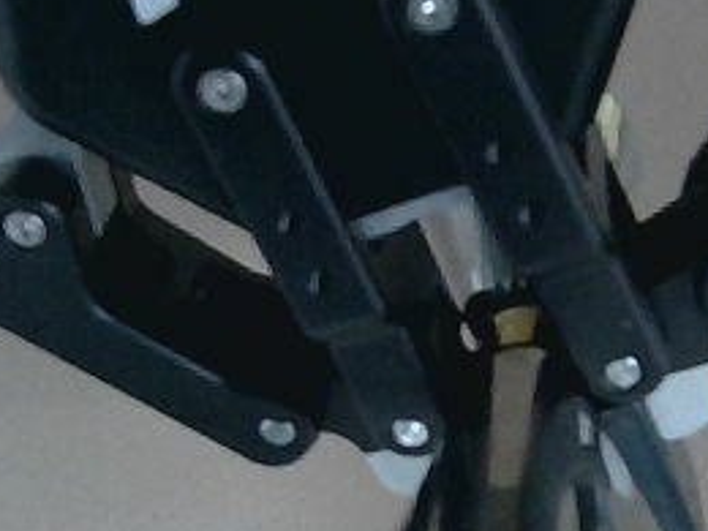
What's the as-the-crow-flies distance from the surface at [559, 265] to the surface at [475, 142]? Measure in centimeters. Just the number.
2.0
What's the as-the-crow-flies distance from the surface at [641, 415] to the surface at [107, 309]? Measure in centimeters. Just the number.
7.3
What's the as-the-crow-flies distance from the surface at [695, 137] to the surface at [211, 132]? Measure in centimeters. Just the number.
22.0
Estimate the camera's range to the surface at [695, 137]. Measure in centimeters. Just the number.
33.9
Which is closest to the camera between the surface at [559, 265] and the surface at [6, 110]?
surface at [559, 265]
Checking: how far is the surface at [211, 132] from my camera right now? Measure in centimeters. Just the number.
14.7
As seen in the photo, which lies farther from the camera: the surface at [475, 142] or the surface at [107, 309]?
surface at [107, 309]
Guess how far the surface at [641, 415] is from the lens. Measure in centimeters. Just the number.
16.9
